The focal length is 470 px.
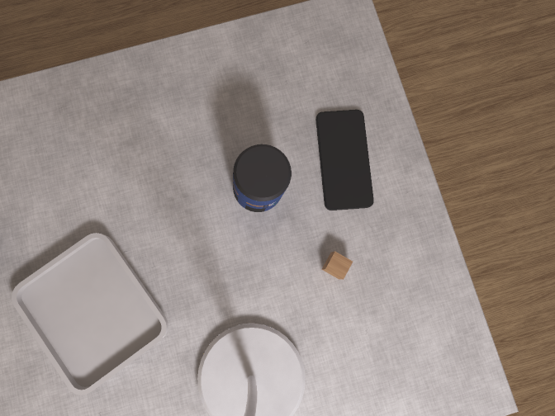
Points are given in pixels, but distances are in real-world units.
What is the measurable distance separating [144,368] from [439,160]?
3.999 feet

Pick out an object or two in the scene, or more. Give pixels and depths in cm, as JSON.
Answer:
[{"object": "can", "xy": [260, 177], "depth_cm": 59.5}, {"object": "tray", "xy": [89, 313], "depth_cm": 65.3}, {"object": "phone", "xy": [344, 160], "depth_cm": 71.5}, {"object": "block", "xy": [337, 265], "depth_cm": 67.0}]

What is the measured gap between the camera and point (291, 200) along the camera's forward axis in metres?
0.707

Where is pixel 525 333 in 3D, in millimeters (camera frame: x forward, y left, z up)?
(1516, -760, -387)

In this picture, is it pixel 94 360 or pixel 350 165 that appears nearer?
pixel 94 360

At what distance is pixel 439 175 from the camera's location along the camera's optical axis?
1.564 meters

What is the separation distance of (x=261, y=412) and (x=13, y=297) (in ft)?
1.228

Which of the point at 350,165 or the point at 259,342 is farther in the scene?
the point at 350,165

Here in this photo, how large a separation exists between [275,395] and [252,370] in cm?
4.6

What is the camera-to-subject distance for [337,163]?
0.713 meters

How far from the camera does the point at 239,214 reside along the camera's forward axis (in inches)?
27.42

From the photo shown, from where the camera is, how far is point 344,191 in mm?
708

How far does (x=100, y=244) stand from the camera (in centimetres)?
66.8

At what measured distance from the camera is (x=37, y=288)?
651 mm

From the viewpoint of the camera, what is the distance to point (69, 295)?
0.654 meters

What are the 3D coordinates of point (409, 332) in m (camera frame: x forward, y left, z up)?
(0.695, -0.188, -0.178)

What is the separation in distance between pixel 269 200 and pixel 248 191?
0.099 feet
